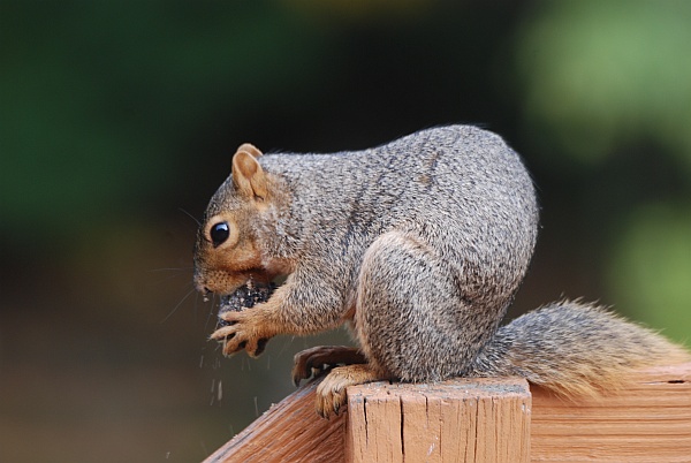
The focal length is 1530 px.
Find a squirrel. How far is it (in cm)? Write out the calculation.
Pixel: (404, 267)
Endpoints: (207, 212), (688, 354)
Span in the image = sqrt((688 - 207)^2 + (354 - 212)^2) = 502 px
Physical span ≈ 25.5 cm
Distance = focal length * physical span / span in the image = 1530 * 25.5 / 502 = 77.7 cm
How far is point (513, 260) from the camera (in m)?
0.773
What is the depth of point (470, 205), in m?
0.772
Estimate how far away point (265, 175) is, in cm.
84.0
